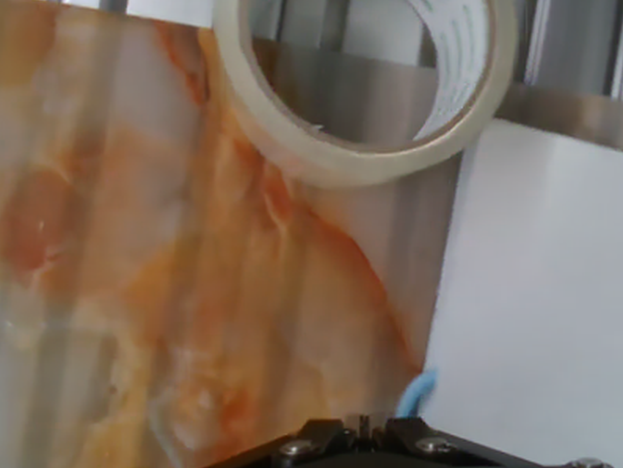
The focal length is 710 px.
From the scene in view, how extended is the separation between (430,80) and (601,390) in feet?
0.47

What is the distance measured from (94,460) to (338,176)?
0.443 feet

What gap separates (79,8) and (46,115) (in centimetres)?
4.1

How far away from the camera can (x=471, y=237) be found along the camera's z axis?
11.00 inches

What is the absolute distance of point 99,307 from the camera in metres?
0.27

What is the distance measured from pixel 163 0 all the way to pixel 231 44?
71mm

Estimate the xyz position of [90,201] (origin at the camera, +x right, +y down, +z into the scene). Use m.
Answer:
(-0.080, -0.012, 0.267)

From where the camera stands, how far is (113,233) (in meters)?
0.27

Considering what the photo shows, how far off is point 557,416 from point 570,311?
43 mm

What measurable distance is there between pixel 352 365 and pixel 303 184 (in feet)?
0.24

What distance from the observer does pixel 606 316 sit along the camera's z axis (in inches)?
11.19

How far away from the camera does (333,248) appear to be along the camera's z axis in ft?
0.90

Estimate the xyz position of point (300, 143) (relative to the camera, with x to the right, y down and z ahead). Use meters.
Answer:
(-0.003, -0.027, 0.216)

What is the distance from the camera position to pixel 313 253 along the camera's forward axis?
0.27 m

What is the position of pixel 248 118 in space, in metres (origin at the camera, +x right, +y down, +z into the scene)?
(-0.023, -0.042, 0.261)

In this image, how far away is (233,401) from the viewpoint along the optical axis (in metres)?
0.27

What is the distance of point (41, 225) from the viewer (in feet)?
0.87

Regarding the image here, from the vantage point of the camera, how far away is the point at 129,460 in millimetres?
267
